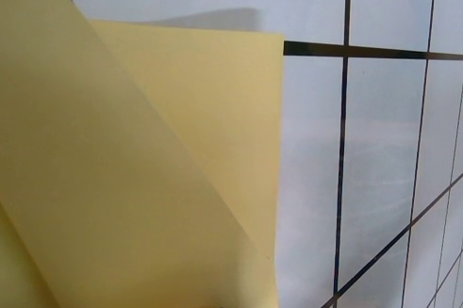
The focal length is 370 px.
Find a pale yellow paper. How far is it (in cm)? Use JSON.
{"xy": [133, 239], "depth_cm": 7.1}
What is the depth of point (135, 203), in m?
0.070
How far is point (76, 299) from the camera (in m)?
0.065
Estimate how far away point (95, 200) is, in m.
0.065
